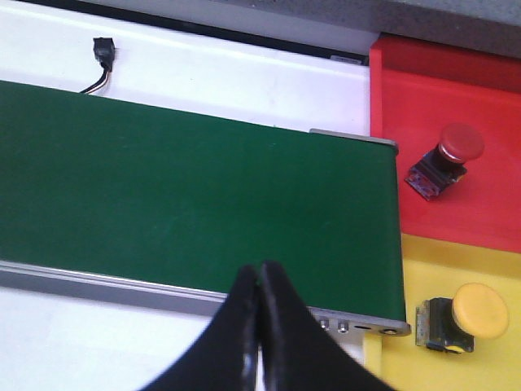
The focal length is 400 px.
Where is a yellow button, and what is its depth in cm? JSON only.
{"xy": [464, 316], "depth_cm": 27.3}
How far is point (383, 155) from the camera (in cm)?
34.0
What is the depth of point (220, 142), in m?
0.330
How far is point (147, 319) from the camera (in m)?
0.322
